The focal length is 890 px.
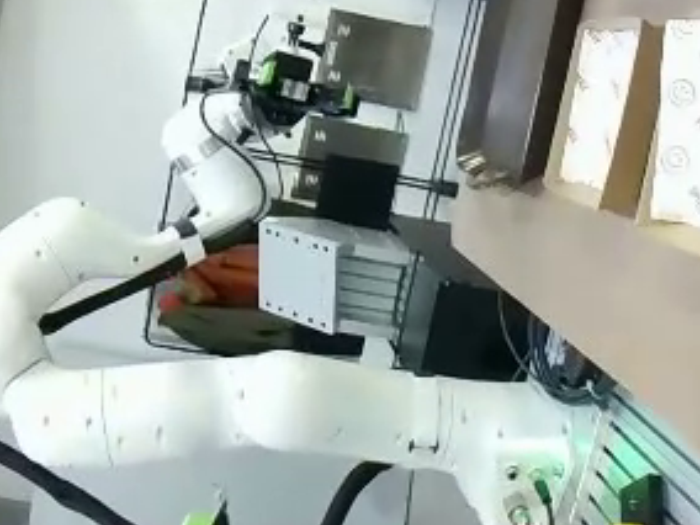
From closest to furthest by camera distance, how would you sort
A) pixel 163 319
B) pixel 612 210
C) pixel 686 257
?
pixel 686 257
pixel 612 210
pixel 163 319

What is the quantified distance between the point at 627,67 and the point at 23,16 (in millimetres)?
4248

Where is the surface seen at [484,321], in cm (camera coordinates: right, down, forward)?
(27.3, 12.1, 180.7)

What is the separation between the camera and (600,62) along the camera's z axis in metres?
0.688

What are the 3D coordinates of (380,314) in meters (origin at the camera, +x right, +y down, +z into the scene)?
(0.073, 0.125, 2.155)

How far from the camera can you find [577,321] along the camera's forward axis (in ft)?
2.306

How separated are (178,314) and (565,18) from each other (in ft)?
12.808

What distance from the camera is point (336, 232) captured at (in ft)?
7.743

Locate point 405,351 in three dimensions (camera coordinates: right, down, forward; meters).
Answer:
(0.123, 0.199, 1.994)

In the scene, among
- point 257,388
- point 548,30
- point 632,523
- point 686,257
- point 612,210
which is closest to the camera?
point 686,257

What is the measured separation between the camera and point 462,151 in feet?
3.706

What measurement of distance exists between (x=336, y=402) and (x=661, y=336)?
1.558 feet

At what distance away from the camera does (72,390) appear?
0.981 meters

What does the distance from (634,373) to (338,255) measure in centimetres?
156.8

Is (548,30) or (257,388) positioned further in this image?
(257,388)

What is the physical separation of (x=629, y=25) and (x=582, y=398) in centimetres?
48.7

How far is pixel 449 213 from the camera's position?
477.4 cm

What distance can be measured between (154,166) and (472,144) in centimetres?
363.1

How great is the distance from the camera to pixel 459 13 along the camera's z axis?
4.622 m

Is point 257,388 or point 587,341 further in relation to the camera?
point 257,388

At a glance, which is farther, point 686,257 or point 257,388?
point 257,388

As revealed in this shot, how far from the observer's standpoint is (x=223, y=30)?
4.422m

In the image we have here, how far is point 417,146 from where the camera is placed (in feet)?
15.566
